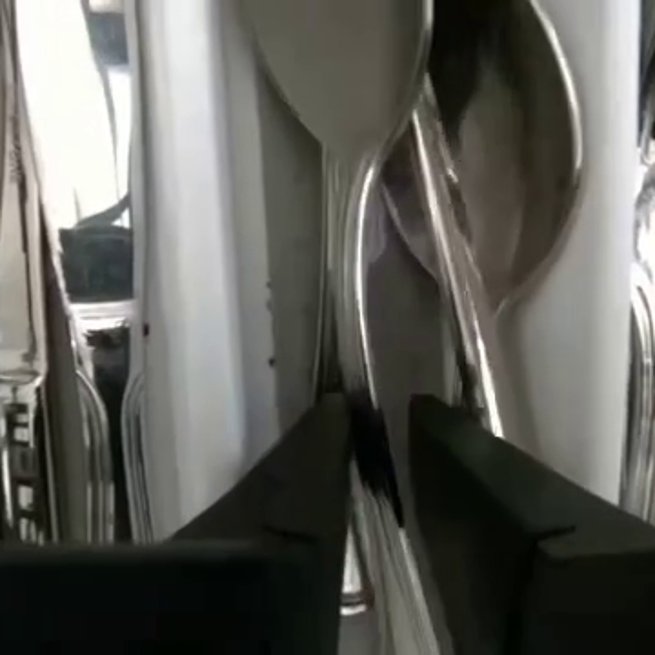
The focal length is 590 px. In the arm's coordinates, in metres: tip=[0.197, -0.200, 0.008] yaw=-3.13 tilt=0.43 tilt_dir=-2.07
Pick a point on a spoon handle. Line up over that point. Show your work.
Spoon handle: pixel (357, 392)
Where the gripper would land: (375, 425)
Offset right in the image ≈ -0.007 m
Offset up in the image ≈ 0.007 m
Image right, in the arm's axes = (cos(yaw), sin(yaw)) = (cos(-3.13), sin(-3.13)) = (-1.000, -0.012)
Image up, in the arm's axes = (-sin(yaw), cos(yaw)) = (0.012, -1.000)
Move = offset right · image right + offset up · image up = -0.007 · (-1.000, -0.012) + 0.007 · (0.012, -1.000) = (0.007, -0.007) m
New position = tip + move = (0.197, -0.200) + (0.007, -0.007) = (0.204, -0.207) m
Distance to move = √(0.007² + (-0.007)²) = 0.010 m
Lined up already (within 0.02 m)? 0.010 < 0.02, so yes
